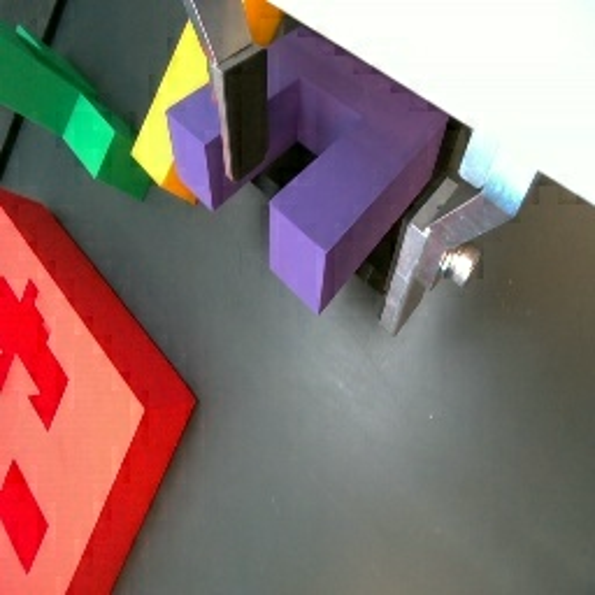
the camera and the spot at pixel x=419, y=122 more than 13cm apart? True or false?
True
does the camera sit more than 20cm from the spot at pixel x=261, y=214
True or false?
True
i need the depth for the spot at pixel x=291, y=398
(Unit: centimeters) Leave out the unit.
23.7
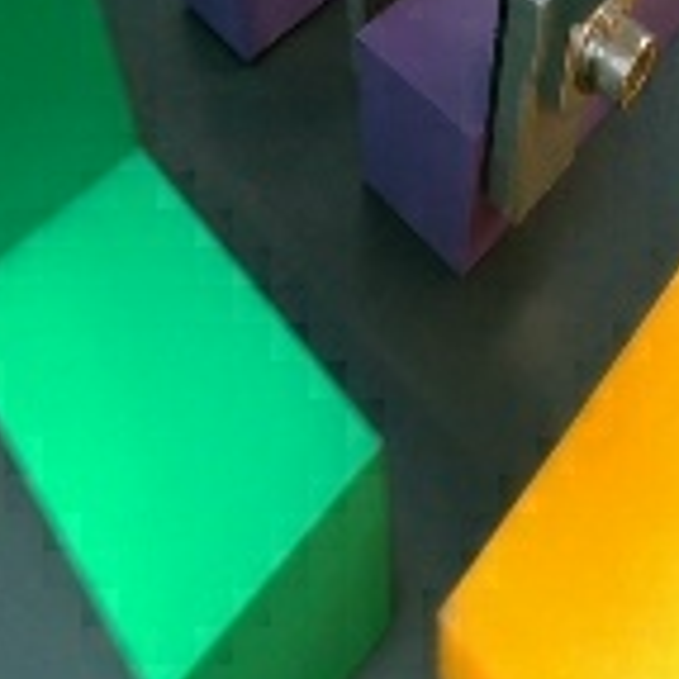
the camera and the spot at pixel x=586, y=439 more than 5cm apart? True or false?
True
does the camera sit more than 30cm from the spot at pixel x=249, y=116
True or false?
False
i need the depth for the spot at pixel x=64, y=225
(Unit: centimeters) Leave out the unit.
10.2
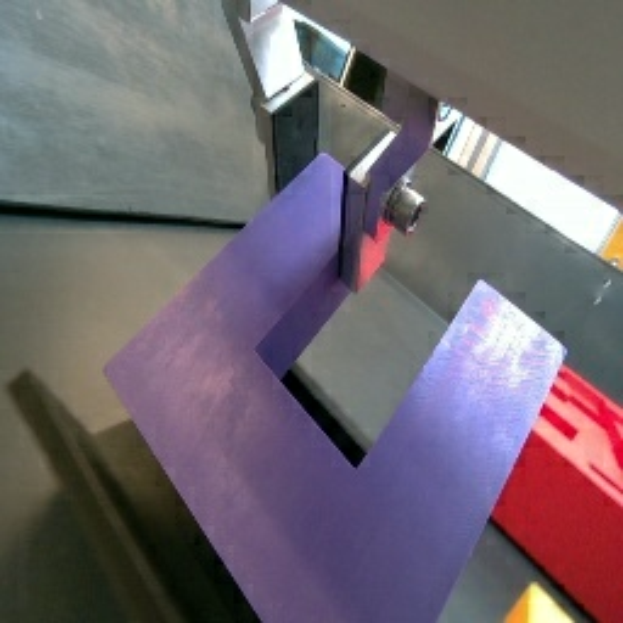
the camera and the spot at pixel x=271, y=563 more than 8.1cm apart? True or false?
True
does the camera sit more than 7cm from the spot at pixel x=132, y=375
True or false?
True
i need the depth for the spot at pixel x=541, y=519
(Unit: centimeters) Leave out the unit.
22.2
